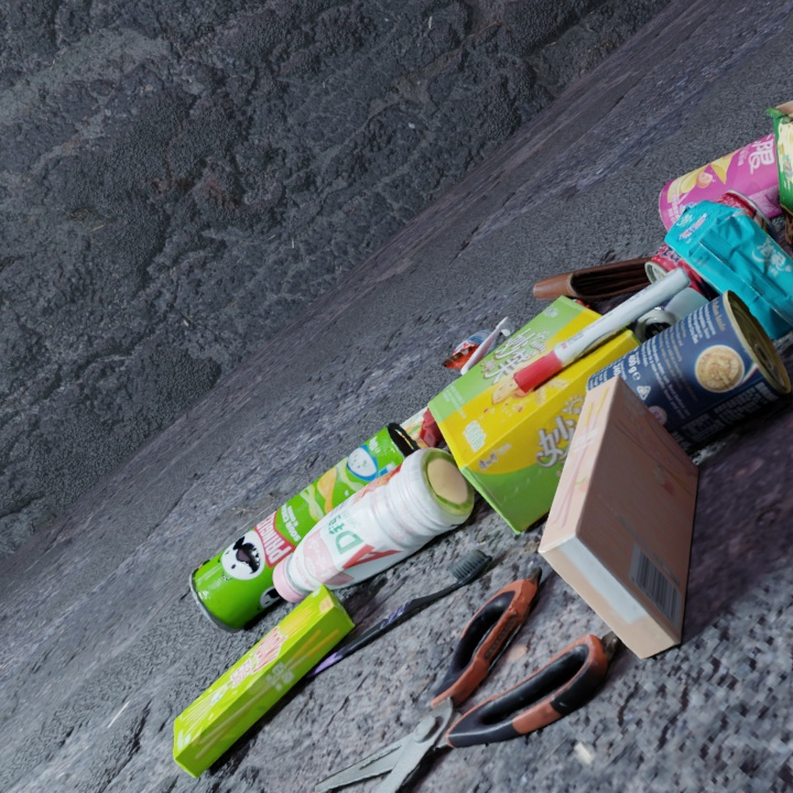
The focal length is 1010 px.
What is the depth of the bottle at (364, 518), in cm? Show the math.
Endpoints: (280, 595), (461, 472)
Physical size ≈ 18.1 cm
Size in pixels = sqrt((461 - 280)^2 + (595 - 472)^2) = 219 px
Distance from the camera = focal length * physical size / size in pixels = 1010 * 18.1 / 219 = 83.5 cm
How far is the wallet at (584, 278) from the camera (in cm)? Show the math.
Endpoints: (533, 296), (646, 273)
Physical size ≈ 10.6 cm
Size in pixels = sqrt((646 - 533)^2 + (296 - 273)^2) = 115 px
Distance from the camera = focal length * physical size / size in pixels = 1010 * 10.6 / 115 = 93.1 cm
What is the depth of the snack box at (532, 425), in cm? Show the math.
Endpoints: (465, 476), (633, 332)
Physical size ≈ 17.6 cm
Size in pixels = sqrt((633 - 465)^2 + (476 - 332)^2) = 221 px
Distance from the camera = focal length * physical size / size in pixels = 1010 * 17.6 / 221 = 80.4 cm
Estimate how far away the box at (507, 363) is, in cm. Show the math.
Endpoints: (430, 412), (581, 305)
Physical size ≈ 18.7 cm
Size in pixels = sqrt((581 - 430)^2 + (412 - 305)^2) = 185 px
Distance from the camera = focal length * physical size / size in pixels = 1010 * 18.7 / 185 = 102.1 cm
